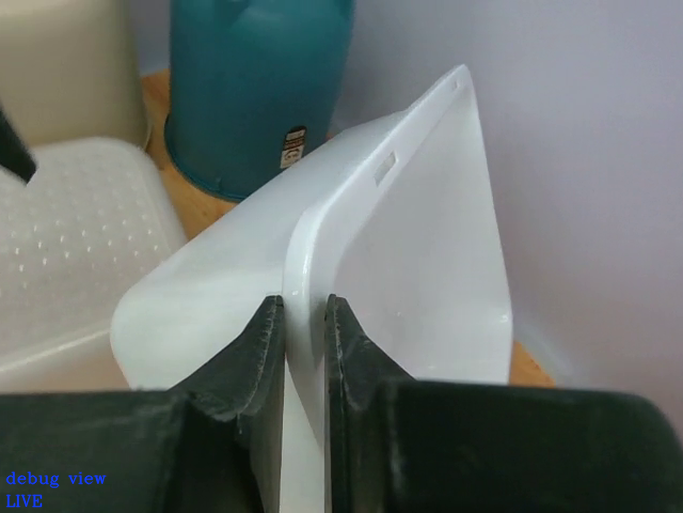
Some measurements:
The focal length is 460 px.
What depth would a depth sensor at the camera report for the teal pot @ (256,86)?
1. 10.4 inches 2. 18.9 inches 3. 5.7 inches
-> 2
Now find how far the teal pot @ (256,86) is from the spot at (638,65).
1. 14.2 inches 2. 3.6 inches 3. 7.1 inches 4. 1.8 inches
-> 1
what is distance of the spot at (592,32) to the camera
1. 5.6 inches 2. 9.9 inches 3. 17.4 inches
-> 3
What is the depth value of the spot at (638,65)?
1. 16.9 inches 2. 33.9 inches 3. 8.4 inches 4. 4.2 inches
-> 1
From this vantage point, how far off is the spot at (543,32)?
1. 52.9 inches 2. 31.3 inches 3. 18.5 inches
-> 3
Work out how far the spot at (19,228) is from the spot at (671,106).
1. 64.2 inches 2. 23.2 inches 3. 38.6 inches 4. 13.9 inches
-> 2
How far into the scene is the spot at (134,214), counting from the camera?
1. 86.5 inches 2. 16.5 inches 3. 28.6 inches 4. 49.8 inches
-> 2
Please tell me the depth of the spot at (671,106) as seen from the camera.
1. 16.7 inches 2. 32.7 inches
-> 1
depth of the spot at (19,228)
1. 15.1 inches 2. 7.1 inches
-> 1
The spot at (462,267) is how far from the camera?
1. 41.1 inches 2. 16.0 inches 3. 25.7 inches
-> 2
